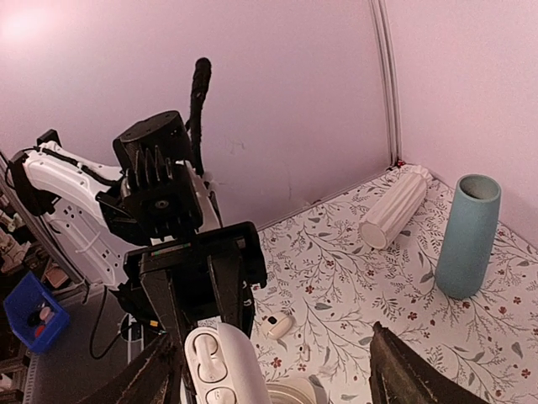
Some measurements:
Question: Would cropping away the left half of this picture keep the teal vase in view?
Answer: Yes

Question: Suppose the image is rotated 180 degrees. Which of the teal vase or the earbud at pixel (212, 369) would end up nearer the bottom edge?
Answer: The teal vase

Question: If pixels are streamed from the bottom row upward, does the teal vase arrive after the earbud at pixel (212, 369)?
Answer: Yes

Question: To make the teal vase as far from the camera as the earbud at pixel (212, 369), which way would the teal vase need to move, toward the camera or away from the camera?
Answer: Toward the camera

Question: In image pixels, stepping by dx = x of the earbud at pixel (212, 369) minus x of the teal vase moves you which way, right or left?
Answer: Left

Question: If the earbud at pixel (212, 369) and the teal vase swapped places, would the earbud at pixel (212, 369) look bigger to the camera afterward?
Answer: No

